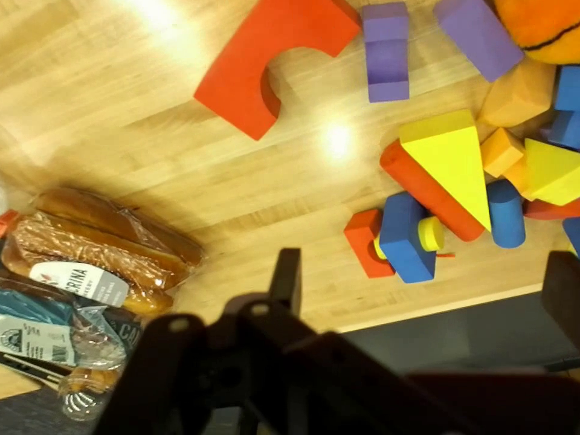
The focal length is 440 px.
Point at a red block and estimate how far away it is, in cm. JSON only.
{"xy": [544, 212], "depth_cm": 50.0}
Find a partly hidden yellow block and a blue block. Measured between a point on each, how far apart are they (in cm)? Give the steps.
Partly hidden yellow block: pixel (568, 174), depth ~ 39.7 cm
Blue block: pixel (412, 261), depth ~ 49.4 cm
Offset across the image ~ 15.2 cm
Depth offset = 49.4 - 39.7 = 9.7 cm
Straight-line distance = sqrt(offset across the image**2 + depth offset**2) = sqrt(15.2**2 + 9.7**2) = 18.0 cm
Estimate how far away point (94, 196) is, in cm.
54.1
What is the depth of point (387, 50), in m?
0.395
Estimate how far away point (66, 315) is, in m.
0.562
